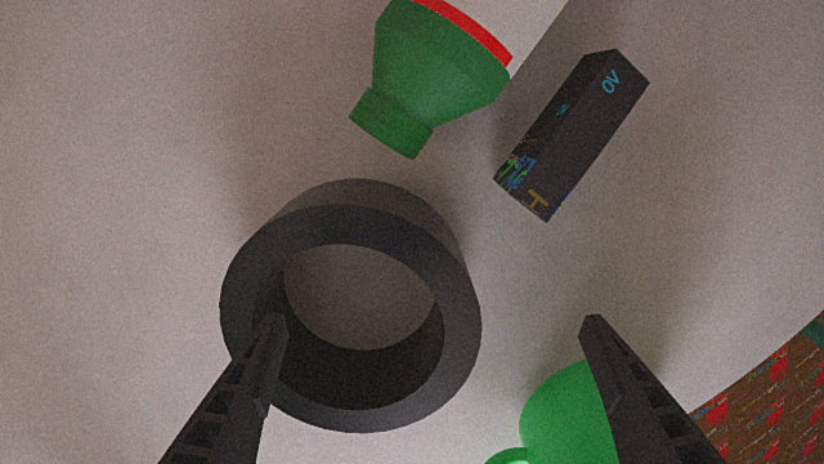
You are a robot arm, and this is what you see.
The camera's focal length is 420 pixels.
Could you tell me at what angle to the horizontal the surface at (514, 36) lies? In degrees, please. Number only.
38
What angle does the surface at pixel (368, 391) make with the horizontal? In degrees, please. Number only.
90
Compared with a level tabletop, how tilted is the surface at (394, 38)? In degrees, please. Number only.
48
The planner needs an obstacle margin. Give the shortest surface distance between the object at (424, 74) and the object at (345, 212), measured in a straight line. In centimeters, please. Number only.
1.7
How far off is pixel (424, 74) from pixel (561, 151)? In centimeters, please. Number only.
6.1
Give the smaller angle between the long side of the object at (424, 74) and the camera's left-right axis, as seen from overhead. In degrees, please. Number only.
55
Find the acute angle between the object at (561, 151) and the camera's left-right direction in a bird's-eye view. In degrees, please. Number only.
54
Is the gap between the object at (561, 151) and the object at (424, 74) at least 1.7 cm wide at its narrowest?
yes
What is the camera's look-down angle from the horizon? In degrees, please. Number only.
72
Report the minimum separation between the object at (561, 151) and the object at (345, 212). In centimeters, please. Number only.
2.9
